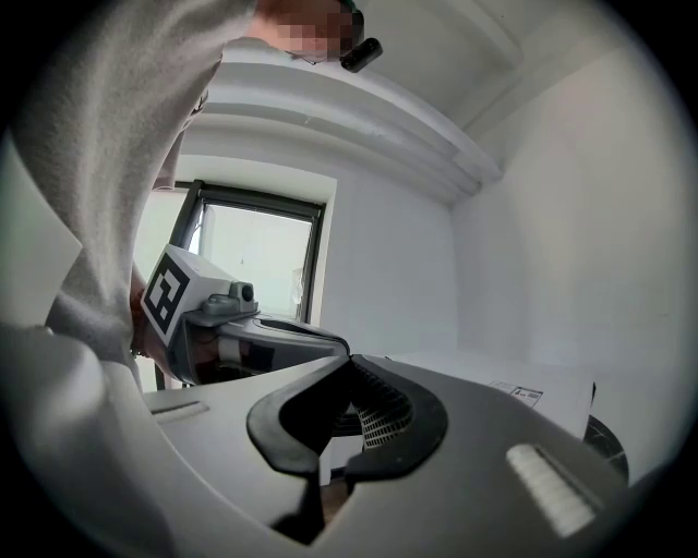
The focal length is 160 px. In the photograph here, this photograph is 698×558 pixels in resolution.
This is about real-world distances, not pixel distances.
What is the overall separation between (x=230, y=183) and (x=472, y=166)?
1617 millimetres

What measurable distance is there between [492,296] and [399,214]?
2.726 feet

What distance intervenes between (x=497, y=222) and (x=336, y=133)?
46.42 inches

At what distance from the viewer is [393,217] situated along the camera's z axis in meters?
0.99

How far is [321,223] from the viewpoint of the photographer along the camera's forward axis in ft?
3.47

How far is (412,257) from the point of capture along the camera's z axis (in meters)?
1.00

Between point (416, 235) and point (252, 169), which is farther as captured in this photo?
point (416, 235)

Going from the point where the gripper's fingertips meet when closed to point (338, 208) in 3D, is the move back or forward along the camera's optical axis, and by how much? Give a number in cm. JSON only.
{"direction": "forward", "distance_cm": 72.0}

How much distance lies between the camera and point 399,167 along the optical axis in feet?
3.18

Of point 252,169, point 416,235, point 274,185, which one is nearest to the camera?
point 252,169

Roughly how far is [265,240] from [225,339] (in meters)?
1.05

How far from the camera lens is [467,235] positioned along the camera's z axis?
3.666 ft

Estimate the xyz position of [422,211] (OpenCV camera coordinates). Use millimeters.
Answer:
(537, -484, 1131)

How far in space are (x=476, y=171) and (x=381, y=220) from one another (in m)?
0.83

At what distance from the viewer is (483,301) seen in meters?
0.94

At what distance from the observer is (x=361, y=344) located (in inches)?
30.30

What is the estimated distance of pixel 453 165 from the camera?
875 mm

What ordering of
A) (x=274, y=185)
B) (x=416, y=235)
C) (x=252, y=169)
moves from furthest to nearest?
1. (x=416, y=235)
2. (x=274, y=185)
3. (x=252, y=169)

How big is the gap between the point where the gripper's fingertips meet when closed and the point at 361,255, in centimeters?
76.4

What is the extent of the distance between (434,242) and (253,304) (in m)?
1.23

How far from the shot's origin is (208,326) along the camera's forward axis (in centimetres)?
10.9

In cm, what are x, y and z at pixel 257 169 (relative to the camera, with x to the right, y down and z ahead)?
(-51.0, -58.9, 74.2)

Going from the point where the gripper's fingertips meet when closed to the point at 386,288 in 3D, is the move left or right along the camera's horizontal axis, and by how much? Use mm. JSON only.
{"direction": "right", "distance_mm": 202}

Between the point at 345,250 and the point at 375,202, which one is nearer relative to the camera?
the point at 345,250

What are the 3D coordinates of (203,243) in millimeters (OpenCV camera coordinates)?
(-958, -214, 851)

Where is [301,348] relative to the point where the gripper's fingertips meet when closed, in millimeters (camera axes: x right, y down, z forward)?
(-33, 5, 18)
